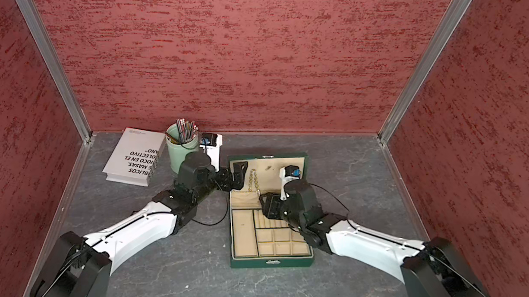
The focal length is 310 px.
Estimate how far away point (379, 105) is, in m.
1.17
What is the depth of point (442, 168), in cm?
95.6
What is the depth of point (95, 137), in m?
1.25
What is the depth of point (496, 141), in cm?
76.8
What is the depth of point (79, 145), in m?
1.25
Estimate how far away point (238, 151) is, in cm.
118.0
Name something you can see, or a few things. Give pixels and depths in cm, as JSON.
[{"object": "coloured pencils bundle", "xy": [187, 130], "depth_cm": 104.2}, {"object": "white book", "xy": [133, 159], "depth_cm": 109.3}]
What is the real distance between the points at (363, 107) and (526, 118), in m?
0.51
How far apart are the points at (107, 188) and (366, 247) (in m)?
0.83
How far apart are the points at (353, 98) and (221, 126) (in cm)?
50.1
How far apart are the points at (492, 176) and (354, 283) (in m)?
0.44
